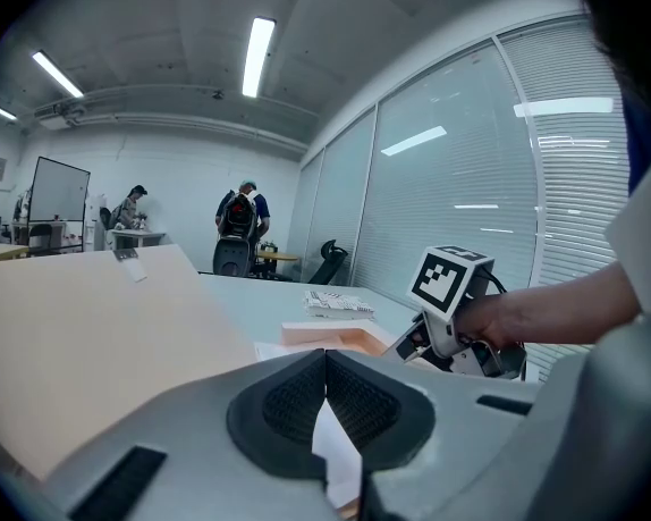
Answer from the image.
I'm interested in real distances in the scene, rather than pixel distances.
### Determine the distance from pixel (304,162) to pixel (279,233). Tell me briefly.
Around 144 centimeters.

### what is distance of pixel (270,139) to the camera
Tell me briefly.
267 centimeters from the camera.

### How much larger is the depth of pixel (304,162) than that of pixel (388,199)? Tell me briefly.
by 192 centimeters

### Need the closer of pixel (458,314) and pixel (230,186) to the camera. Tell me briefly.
Pixel (458,314) sits closer.

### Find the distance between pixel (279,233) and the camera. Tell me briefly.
Pixel (279,233) sits about 330 centimeters away.

